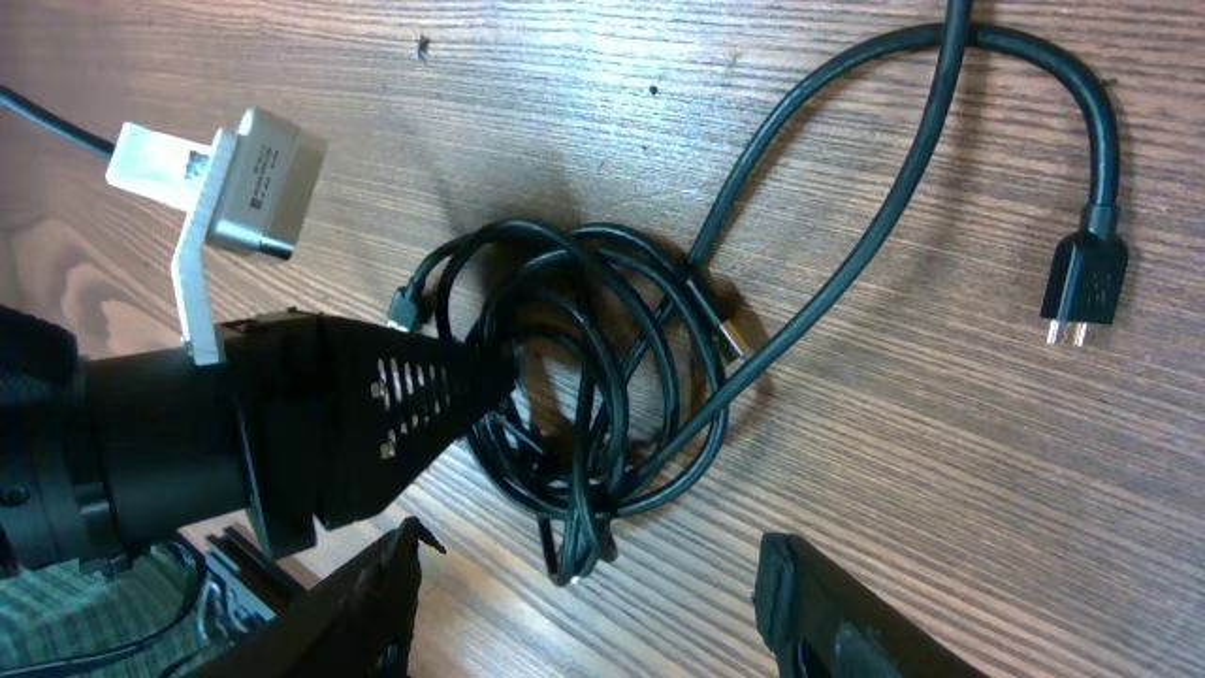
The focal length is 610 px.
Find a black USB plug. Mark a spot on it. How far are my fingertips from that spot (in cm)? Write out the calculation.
Where the fingertips would meet: pixel (595, 562), depth ≈ 9.5 cm
Black USB plug: pixel (1089, 255), depth ≈ 14.4 cm
Forward = object depth - fingertip depth = 14.4 - 9.5 = 4.9 cm
Right of the fingertips ≈ 11.8 cm
Down from the fingertips ≈ -5.5 cm
Straight-line distance = √(forward² + right² + down²) = √(4.9² + 11.8² + (-5.5)²) = 13.9 cm
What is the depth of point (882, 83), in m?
0.170
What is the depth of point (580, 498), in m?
0.224
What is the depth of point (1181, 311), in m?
0.146
